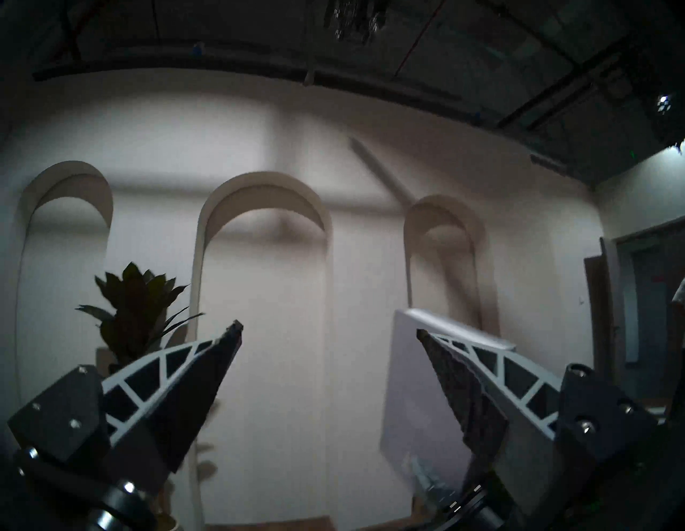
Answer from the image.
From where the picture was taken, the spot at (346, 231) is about 165 centimetres away.
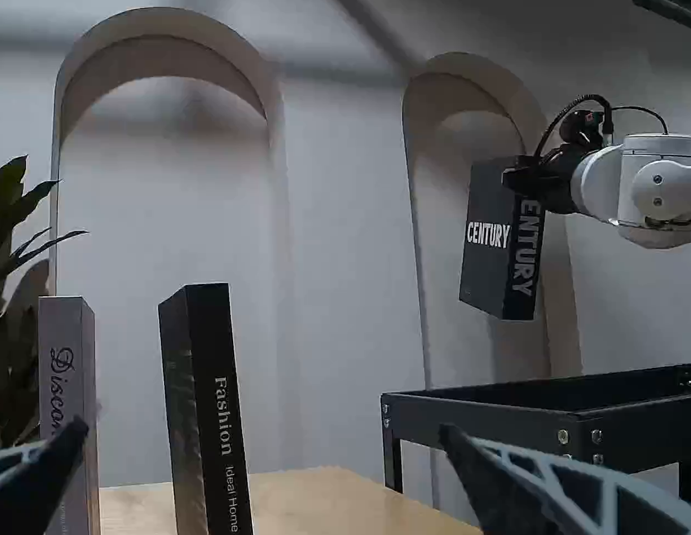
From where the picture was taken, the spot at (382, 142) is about 210 centimetres away.
